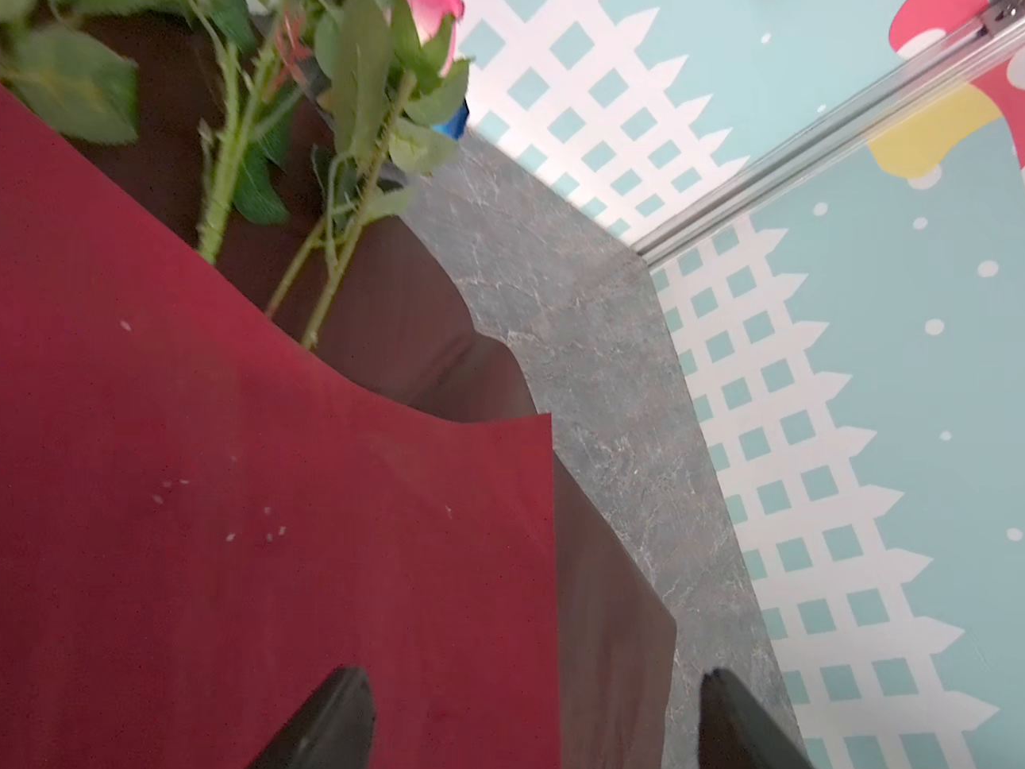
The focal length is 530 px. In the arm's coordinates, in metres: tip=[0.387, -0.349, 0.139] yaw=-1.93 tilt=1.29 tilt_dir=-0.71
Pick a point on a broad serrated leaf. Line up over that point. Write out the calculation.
Broad serrated leaf: at (74, 82)
Going straight down, the gripper lands at: (208, 761)
Gap right in the picture ≈ -0.119 m
Gap up in the picture ≈ 0.184 m
Picture right, in the arm's axes = (cos(yaw), sin(yaw)) = (cos(-1.93), sin(-1.93)) = (-0.352, -0.936)
Picture up, in the arm's axes = (-sin(yaw), cos(yaw)) = (0.936, -0.352)
Move = gap right × picture right + gap up × picture up = -0.119 × (-0.352, -0.936) + 0.184 × (0.936, -0.352) = (0.214, 0.047) m
Goal = tip + move = (0.387, -0.349) + (0.214, 0.047) = (0.601, -0.302) m
Length of the move = √(0.214² + 0.047²) = 0.219 m
Already lined up (within 0.02 m)? 0.219 ≥ 0.02, so no
